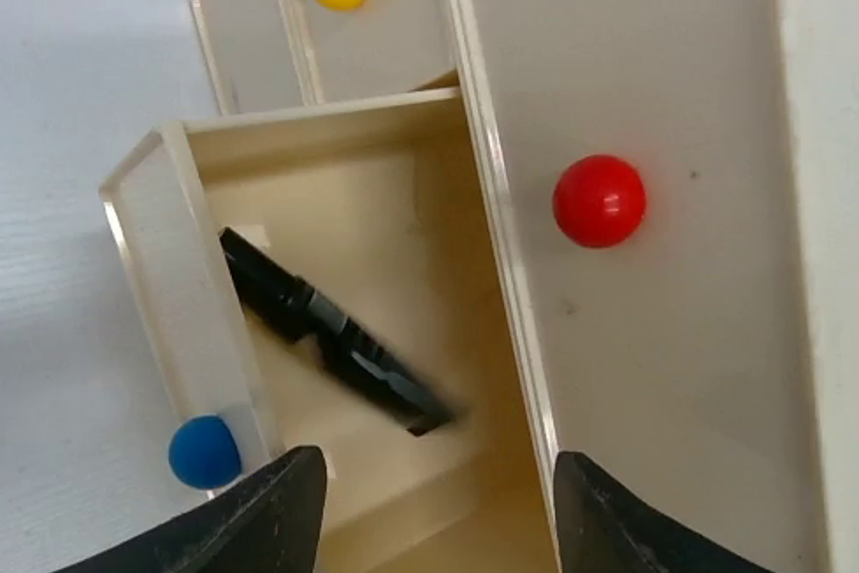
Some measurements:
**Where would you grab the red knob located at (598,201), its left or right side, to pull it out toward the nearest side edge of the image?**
right

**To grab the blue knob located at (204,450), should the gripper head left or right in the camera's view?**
left

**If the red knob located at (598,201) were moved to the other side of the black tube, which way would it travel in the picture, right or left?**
left

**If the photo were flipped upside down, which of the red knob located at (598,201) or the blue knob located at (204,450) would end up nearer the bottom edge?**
the red knob

